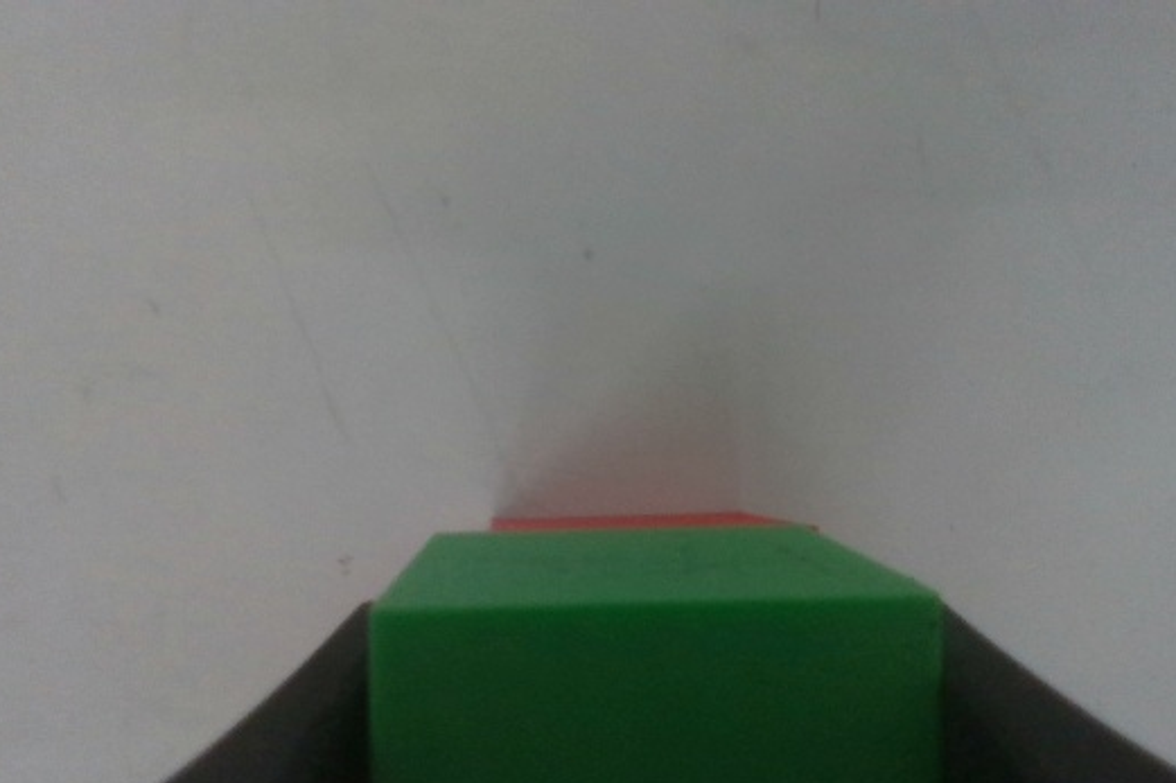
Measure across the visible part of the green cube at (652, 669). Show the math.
Physical size ≈ 5.3 cm
Edge pixels: (371, 669), (940, 669)
Size in pixels = 940 - 371 = 569 px
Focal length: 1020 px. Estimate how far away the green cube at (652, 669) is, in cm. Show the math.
Distance = focal length × physical size / size in pixels = 1020 × 5.3 / 569 = 9.5 cm
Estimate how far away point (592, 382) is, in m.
0.20
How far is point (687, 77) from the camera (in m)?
0.20
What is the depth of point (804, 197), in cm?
20.0
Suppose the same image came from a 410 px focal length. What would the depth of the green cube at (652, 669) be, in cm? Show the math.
Distance = focal length × physical size / size in pixels = 410 × 5.3 / 569 = 3.8 cm
